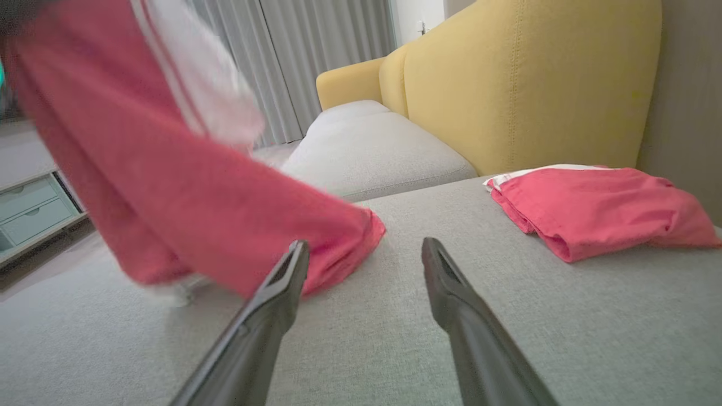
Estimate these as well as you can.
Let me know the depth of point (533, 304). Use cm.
21.2 cm.

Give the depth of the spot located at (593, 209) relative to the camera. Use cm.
25.3 cm.

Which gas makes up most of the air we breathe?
Nitrogen

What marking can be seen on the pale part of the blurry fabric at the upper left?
It has thin reddish stripes running along it.

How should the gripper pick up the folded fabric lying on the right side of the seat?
Pinch it gently through all its layers and lift slowly so it stays folded.

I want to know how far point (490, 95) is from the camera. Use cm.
56.0 cm.

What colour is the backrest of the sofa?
Mustard yellow

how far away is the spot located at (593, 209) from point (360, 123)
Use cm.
110.3 cm.

